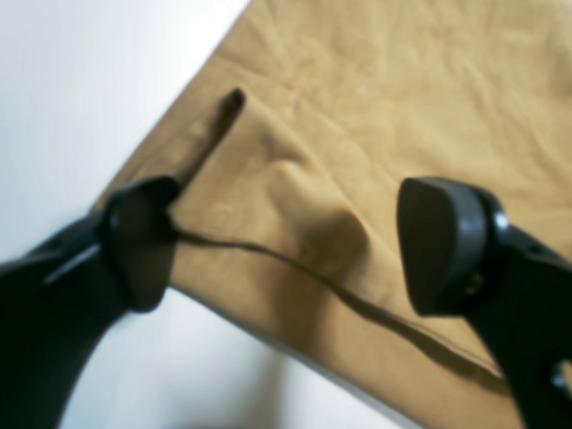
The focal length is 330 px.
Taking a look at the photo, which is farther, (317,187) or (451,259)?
(317,187)

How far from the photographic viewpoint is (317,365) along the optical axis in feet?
0.491

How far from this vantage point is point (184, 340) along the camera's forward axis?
128mm

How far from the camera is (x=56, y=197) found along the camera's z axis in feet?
0.349

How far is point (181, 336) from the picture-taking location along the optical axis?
0.417 ft

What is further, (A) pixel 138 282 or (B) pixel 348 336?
(B) pixel 348 336

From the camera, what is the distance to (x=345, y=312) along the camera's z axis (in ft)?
0.500

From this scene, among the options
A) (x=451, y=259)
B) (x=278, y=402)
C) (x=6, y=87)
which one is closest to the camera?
(x=451, y=259)

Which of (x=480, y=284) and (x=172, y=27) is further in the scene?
(x=172, y=27)

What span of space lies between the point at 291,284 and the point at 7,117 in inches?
4.46

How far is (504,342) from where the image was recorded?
0.069 metres

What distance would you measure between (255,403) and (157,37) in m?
0.149

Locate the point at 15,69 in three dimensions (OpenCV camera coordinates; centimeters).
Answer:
(-8.3, -4.5, 10.1)

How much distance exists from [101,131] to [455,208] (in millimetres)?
109

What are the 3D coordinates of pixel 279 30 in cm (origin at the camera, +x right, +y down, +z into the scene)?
(-0.2, -7.8, 14.0)

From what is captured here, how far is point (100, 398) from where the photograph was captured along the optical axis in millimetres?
117

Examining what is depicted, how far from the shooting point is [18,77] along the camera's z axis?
102 millimetres

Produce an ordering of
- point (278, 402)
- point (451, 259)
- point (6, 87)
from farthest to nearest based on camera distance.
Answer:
1. point (278, 402)
2. point (6, 87)
3. point (451, 259)

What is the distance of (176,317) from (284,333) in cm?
4.6

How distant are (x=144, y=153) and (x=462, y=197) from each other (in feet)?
0.333

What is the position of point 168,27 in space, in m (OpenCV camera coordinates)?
(-0.042, -0.067, 0.118)

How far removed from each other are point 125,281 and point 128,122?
2.46 inches

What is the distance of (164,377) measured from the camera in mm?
125
